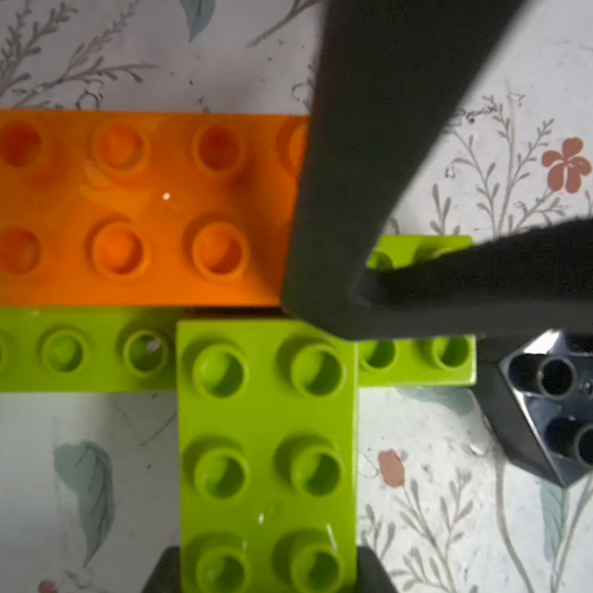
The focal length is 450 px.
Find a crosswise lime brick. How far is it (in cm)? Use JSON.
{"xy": [267, 462], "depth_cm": 7.7}
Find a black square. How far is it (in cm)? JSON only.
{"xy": [581, 397], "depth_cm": 9.8}
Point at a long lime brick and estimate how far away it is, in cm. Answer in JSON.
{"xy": [27, 351], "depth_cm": 8.5}
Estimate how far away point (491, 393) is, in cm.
10.5
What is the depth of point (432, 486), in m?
0.111
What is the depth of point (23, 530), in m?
0.105
